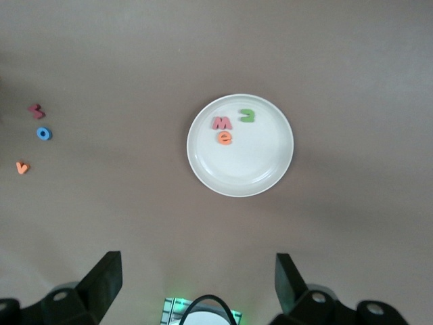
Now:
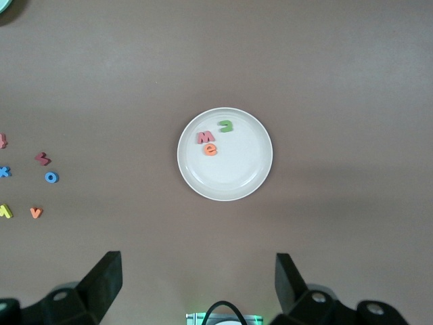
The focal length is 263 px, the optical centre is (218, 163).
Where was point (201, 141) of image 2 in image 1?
[216, 127]
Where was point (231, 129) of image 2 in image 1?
[252, 120]
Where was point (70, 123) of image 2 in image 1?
[73, 77]
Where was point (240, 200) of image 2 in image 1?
[246, 197]
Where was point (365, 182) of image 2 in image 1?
[380, 204]
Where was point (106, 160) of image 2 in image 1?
[107, 126]
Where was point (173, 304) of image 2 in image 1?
[154, 285]
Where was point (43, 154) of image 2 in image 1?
[38, 106]
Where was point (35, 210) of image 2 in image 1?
[21, 165]
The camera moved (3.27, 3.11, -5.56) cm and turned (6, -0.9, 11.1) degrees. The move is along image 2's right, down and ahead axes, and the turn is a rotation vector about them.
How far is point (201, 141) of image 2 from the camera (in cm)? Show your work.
Same point in image 1: (216, 127)
Lens distortion: small
Without the rotation = (216, 127) rotated by (-6, 0.9, -11.1) degrees = (216, 155)
Shift in x = 216 - 201 = 15 px
Pixels from centre = 216 - 218 = -2 px
Depth = (focal length × move right - pixels from centre × move ahead) / shift = (263 × 3.27 - (-2) × (-5.56)) / 15 = (860.01 - 11.12) / 15 = 848.89 / 15 = 56.6 cm
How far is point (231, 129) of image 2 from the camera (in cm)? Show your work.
Same point in image 1: (252, 120)
Lens distortion: small
Without the rotation = (252, 120) rotated by (-6, 0.9, -11.1) degrees = (250, 142)
Shift in x = 250 - 231 = 19 px
Pixels from centre = 250 - 218 = 32 px
Depth = (focal length × move right - pixels from centre × move ahead) / shift = (263 × 3.27 - 32 × (-5.56)) / 19 = (860.01 - (-177.92)) / 19 = 1037.93 / 19 = 54.6 cm
